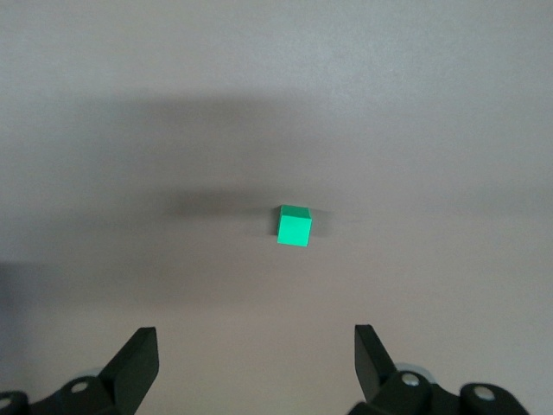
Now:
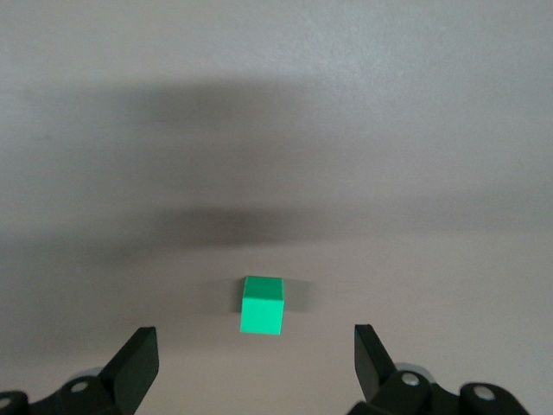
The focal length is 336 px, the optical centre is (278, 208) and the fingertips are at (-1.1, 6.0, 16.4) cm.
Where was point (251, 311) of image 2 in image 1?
[287, 226]
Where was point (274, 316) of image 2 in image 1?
[303, 231]
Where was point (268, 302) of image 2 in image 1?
[299, 219]
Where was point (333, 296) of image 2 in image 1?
[348, 224]
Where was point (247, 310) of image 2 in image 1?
[284, 225]
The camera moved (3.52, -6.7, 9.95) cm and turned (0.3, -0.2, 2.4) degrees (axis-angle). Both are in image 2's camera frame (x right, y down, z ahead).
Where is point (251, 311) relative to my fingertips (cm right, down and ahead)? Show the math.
Match in image 1: (287, 226)
Lens distortion: small
Corrected for the turn = (287, 226) rotated by (-0.3, 0.2, -2.4) degrees = (289, 227)
Parallax in y = 227 - 311 = -84 px
Pixels from centre = 227 - 208 = 19 px
Depth = (focal length * move down - pixels from centre * move ahead) / parallax = (336 * (-6.7) - 19 * 9.95) / (-84) = (-2251.2 - 189.05) / (-84) = -2440.25 / (-84) = 29.1 cm
Right of the camera = (x - centre x) * depth / focal length = (251 - 278) * 29.1 / 336 = -2.3 cm
Down from the camera = (y - centre y) * depth / focal length = (311 - 208) * 29.1 / 336 = 8.9 cm
From the fingertips = (right, down, depth) - fingertips = (-2.3, 8.9, 29.1) - (-1.1, 6.0, 16.4) = (-1.2, 2.9, 12.7) cm
Would closing now pinch that exact spot? no
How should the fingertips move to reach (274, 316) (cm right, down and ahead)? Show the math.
Match in image 1: (303, 231)
Lens distortion: small
Corrected for the turn = (303, 231) rotated by (-0.3, 0.2, -2.4) degrees = (305, 232)
Parallax in y = 232 - 316 = -84 px
Pixels from centre = 232 - 208 = 24 px
Depth = (focal length * move down - pixels from centre * move ahead) / parallax = (336 * (-6.7) - 24 * 9.95) / (-84) = (-2251.2 - 238.8) / (-84) = -2490 / (-84) = 29.6 cm
Right of the camera = (x - centre x) * depth / focal length = (274 - 278) * 29.6 / 336 = -0.4 cm
Down from the camera = (y - centre y) * depth / focal length = (316 - 208) * 29.6 / 336 = 9.5 cm
From the fingertips = (right, down, depth) - fingertips = (-0.4, 9.5, 29.6) - (-1.1, 6.0, 16.4) = (0.7, 3.5, 13.2) cm
Would closing now pinch that exact spot? no
